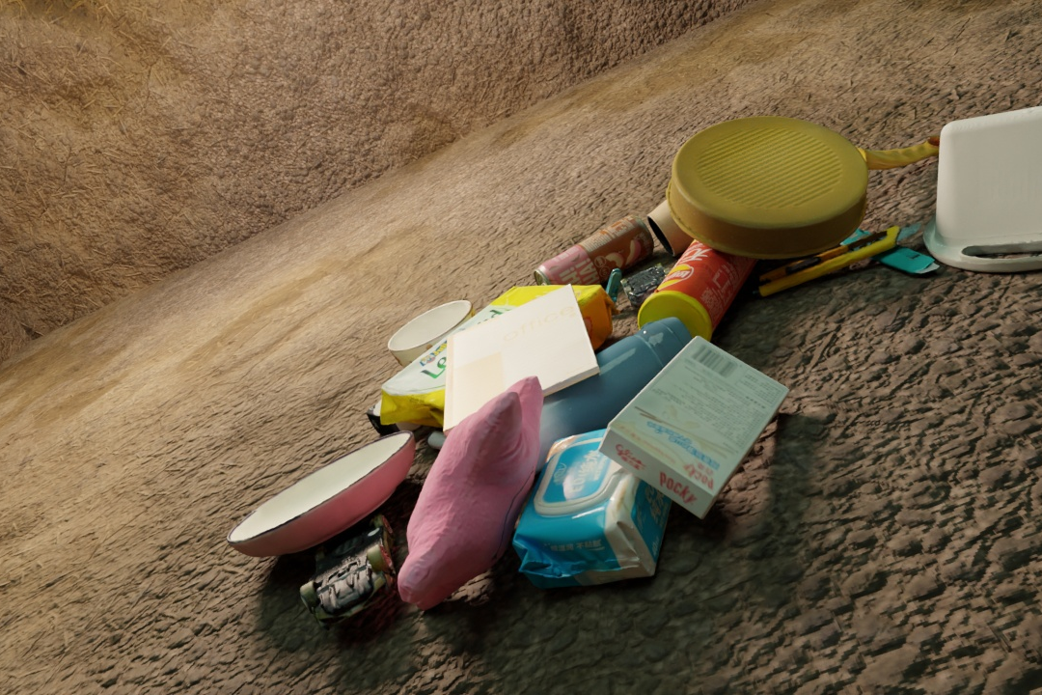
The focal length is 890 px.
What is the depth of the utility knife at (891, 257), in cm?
83.7
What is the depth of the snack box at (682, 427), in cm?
64.1
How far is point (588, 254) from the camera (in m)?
1.07
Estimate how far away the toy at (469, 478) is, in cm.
65.7
